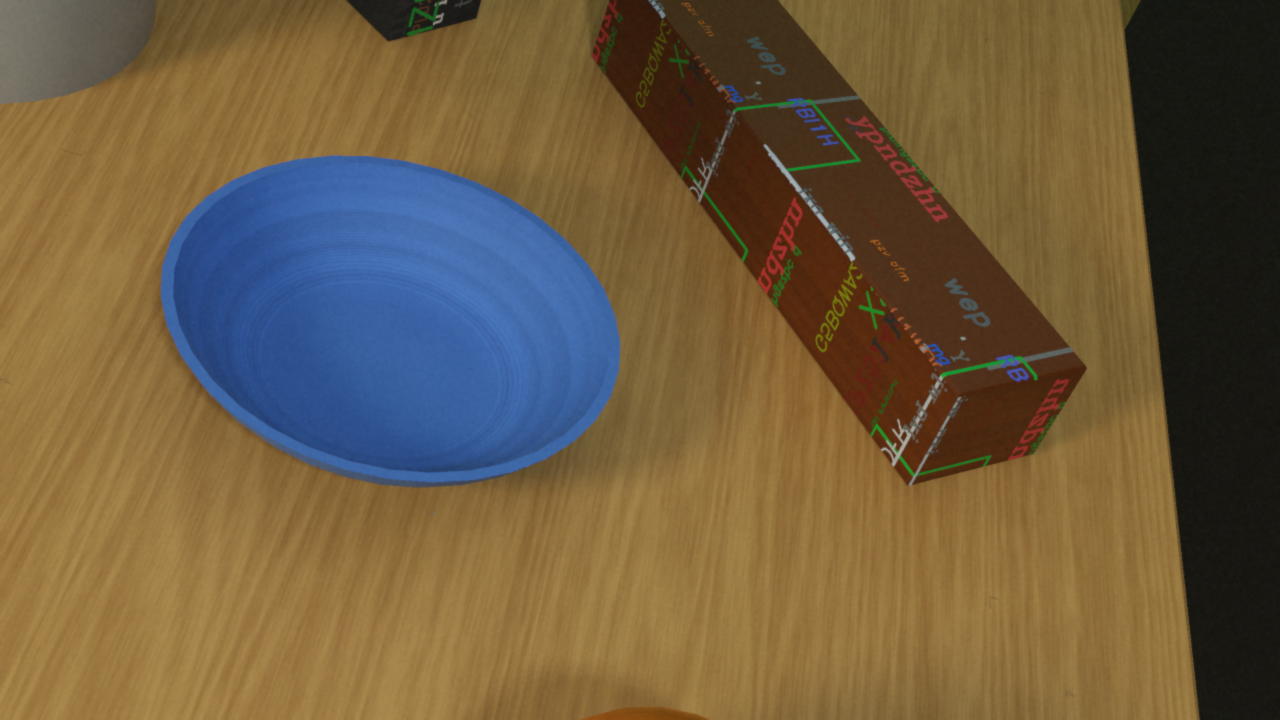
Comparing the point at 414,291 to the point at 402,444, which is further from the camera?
the point at 414,291

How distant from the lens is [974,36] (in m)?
0.719

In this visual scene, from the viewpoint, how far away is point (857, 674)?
18.91 inches

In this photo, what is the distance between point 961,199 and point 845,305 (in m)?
0.116

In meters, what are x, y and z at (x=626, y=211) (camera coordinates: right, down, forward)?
(-0.004, -0.046, 0.586)

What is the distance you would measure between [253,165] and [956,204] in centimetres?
23.4

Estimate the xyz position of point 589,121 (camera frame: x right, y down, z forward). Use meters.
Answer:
(-0.016, -0.077, 0.613)

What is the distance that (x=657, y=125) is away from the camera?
611 millimetres

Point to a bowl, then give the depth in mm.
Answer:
(389,320), 517 mm

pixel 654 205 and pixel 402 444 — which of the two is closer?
pixel 402 444

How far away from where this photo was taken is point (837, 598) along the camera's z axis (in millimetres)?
497

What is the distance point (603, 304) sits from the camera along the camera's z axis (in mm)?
512

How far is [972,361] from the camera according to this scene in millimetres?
520

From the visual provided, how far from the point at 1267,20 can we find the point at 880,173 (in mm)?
919

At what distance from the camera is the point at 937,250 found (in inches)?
21.72

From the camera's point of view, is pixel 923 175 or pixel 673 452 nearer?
pixel 673 452

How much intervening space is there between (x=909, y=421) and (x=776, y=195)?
0.269ft

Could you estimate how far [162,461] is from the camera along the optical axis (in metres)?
0.466
